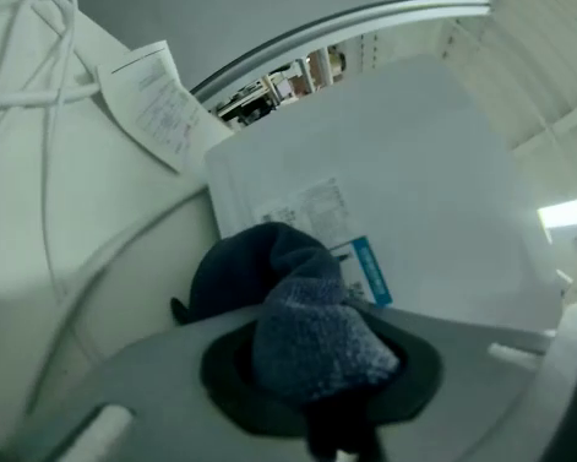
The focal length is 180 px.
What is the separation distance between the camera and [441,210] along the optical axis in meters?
0.10

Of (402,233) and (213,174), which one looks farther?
(213,174)

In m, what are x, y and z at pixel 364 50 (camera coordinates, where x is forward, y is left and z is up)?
(2.294, -1.326, 3.267)

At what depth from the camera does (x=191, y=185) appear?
158mm

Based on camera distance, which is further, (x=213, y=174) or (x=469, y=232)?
(x=213, y=174)

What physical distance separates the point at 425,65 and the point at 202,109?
271mm

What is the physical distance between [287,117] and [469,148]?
149mm

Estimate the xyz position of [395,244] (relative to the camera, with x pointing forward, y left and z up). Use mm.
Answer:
(112, -70, -10)

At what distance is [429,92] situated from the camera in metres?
0.10

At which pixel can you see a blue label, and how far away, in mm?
(370,271), 116 mm

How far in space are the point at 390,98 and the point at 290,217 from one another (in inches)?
4.89

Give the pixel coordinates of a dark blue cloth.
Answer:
[300,320]

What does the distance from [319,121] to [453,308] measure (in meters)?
0.17

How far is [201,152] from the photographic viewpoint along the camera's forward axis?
187mm

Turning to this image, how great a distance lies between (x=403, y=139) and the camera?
110 mm

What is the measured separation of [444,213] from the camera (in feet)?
0.34

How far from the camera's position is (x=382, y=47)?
1.93 metres

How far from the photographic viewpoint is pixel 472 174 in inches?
3.75
